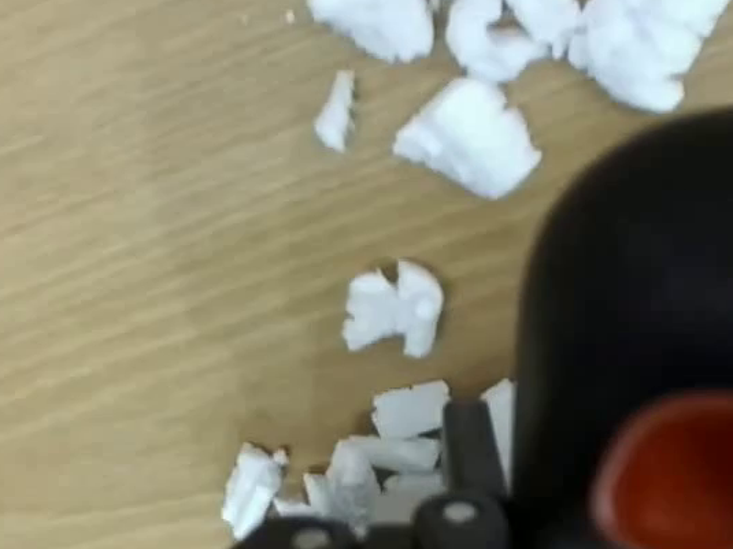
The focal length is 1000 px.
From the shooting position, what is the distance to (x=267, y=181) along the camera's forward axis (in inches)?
10.57

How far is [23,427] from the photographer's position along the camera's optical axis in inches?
13.19

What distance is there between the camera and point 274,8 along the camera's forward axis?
24.4 cm

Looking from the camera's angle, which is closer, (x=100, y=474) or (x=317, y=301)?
(x=317, y=301)

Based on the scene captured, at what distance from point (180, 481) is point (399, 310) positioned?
11.0 cm

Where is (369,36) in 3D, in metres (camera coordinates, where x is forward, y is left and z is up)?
(0.236, -0.001, 0.054)

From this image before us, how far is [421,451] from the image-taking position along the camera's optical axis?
30.2 cm

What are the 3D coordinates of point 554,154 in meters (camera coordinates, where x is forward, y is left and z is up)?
(0.247, -0.046, 0.029)

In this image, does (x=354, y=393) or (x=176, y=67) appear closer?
(x=176, y=67)

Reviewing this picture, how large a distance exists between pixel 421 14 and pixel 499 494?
0.132 m

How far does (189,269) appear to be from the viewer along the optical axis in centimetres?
28.8

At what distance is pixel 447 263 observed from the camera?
26.9cm

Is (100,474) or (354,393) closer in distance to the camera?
(354,393)

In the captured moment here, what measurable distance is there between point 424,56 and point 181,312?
0.109m

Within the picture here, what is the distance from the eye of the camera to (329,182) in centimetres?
26.5

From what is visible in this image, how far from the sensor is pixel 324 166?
0.862 ft

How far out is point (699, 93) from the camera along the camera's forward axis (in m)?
0.233

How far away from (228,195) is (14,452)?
13.4cm

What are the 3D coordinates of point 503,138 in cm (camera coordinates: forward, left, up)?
(24.3, -3.3, 3.2)

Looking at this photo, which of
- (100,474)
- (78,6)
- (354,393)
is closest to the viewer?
(78,6)

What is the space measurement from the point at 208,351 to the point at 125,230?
0.142 feet

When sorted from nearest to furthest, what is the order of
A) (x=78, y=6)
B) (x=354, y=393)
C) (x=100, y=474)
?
(x=78, y=6)
(x=354, y=393)
(x=100, y=474)

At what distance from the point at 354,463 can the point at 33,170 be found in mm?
126
